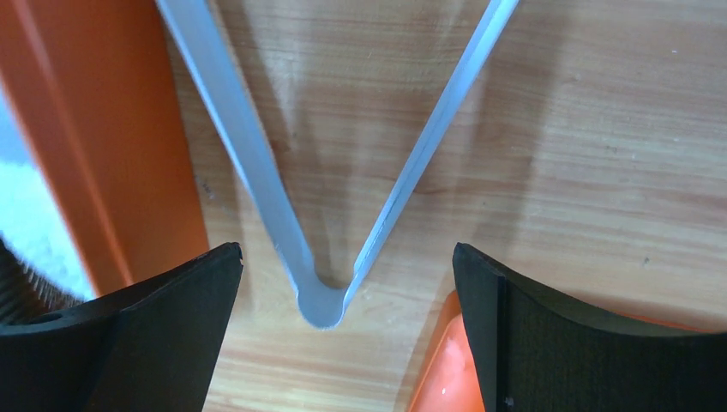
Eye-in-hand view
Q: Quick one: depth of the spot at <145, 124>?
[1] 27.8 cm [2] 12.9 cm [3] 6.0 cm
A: 2
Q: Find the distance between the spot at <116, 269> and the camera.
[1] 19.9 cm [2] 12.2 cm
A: 2
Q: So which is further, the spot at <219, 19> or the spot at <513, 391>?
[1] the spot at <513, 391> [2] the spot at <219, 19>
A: 2
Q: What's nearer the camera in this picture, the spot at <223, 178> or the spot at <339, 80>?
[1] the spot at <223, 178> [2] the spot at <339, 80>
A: 2
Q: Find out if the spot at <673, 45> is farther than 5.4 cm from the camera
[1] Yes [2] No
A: 1
